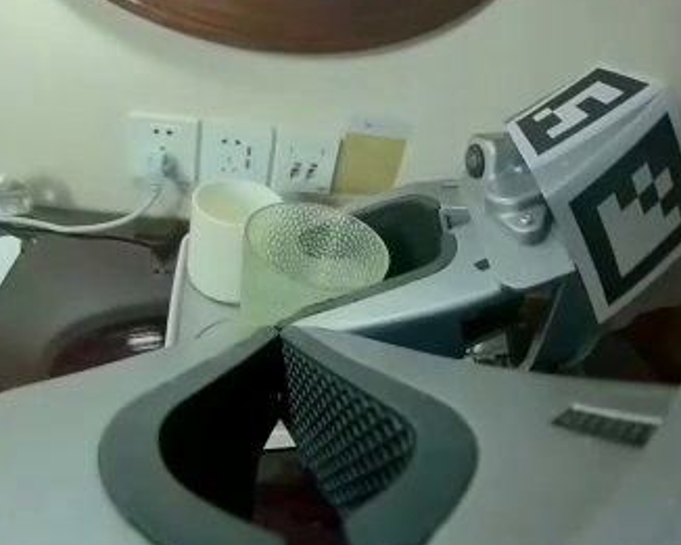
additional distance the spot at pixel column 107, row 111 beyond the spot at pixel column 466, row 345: 13.6cm
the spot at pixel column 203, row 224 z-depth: 23.8cm
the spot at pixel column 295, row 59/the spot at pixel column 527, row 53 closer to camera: the spot at pixel column 295, row 59
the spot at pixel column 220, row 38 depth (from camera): 25.3cm
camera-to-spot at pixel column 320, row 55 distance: 32.1cm
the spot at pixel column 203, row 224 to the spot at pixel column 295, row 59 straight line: 23.8cm
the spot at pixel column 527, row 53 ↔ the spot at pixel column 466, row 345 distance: 52.6cm
